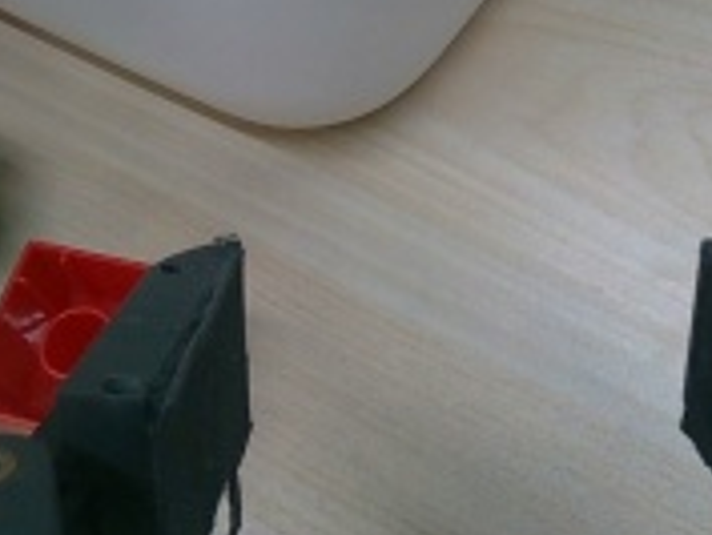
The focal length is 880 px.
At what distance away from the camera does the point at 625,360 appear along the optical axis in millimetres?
158

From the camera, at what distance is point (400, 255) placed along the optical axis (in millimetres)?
173

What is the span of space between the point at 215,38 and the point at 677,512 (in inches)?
4.51

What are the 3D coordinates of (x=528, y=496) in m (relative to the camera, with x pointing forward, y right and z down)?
(0.148, 0.030, 0.039)

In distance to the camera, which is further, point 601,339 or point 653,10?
point 653,10

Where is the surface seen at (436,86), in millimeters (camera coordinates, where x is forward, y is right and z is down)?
(191, 18, -40)

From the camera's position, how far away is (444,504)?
5.88 inches

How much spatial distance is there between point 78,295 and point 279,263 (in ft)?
0.127

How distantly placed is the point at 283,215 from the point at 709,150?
0.089 m

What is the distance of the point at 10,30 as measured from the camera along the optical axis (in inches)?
8.39

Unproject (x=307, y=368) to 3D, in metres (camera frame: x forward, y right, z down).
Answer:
(0.164, -0.009, 0.019)

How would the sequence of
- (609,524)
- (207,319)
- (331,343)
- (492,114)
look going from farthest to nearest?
(492,114)
(331,343)
(609,524)
(207,319)

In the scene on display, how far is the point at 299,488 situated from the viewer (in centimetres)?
15.4

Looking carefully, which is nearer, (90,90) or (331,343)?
(331,343)

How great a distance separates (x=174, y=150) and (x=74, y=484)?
0.130 m

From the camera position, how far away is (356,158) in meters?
0.185

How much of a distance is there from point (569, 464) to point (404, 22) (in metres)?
0.084

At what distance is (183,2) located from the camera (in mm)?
152

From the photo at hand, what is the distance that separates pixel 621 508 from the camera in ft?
0.478

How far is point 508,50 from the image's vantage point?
0.194 meters

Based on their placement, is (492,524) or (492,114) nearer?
(492,524)

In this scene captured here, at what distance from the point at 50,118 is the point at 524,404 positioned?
12.2cm

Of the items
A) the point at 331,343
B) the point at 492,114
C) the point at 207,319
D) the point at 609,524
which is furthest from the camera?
the point at 492,114
